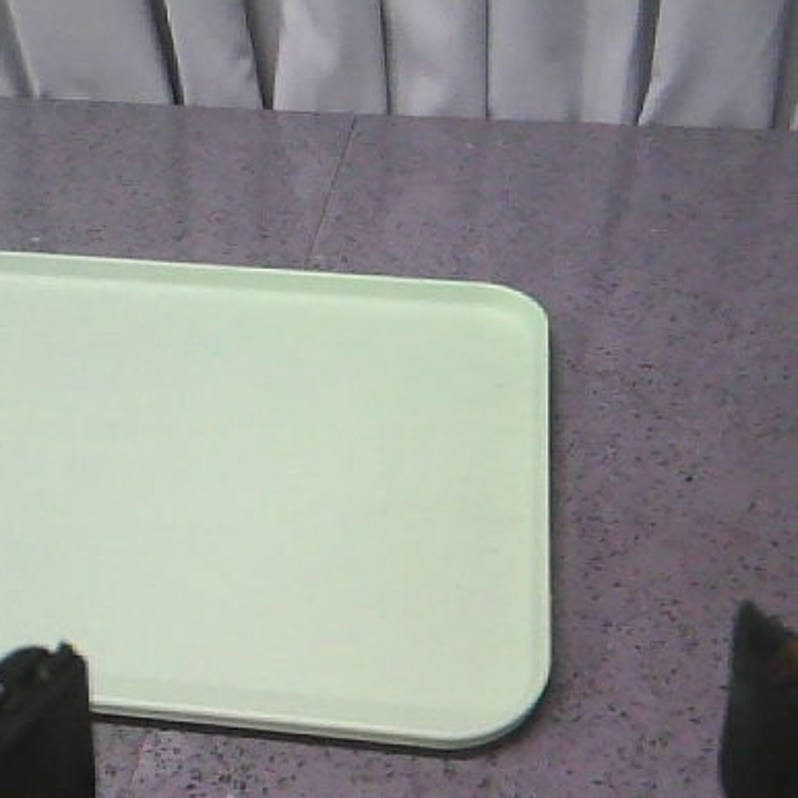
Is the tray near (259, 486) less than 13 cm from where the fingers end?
Nope.
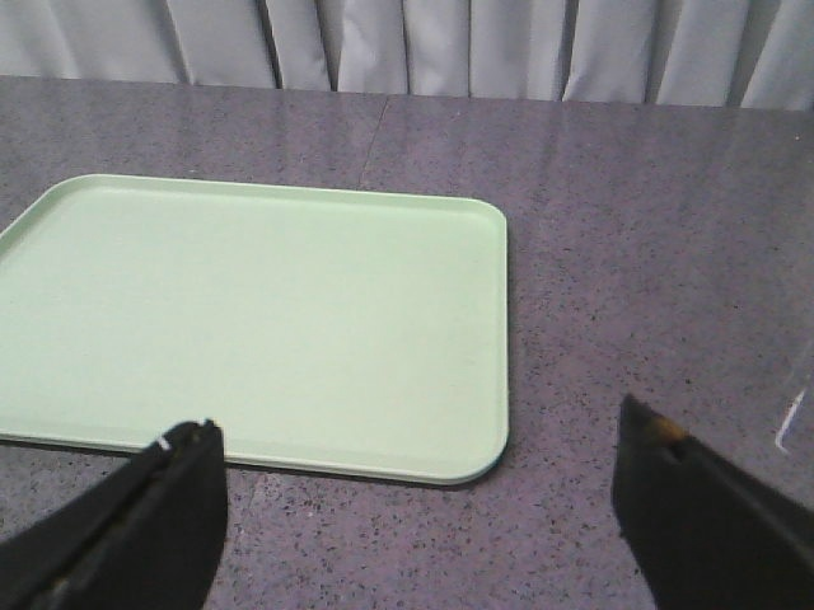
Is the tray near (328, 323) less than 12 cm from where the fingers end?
Nope.
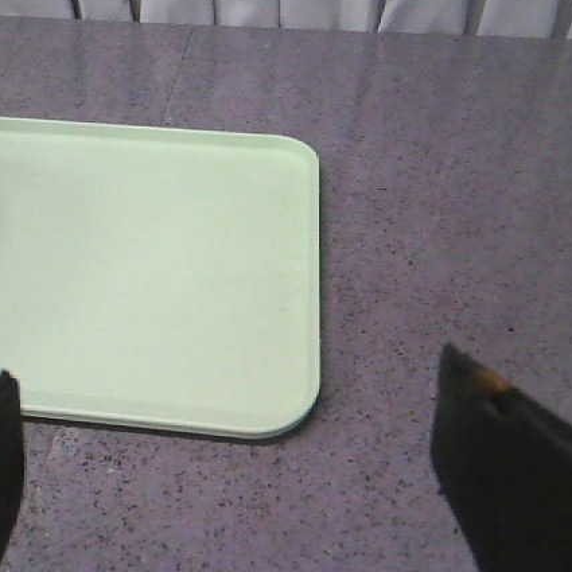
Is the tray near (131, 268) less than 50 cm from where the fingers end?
Yep.
